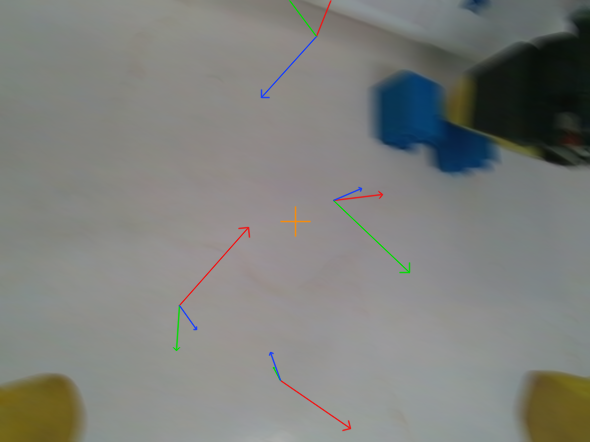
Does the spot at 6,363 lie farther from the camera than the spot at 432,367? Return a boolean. false
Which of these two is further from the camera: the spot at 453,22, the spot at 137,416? the spot at 453,22
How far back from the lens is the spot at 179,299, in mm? 218 mm
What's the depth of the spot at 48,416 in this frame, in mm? 83 mm
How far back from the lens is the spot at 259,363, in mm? 237 mm
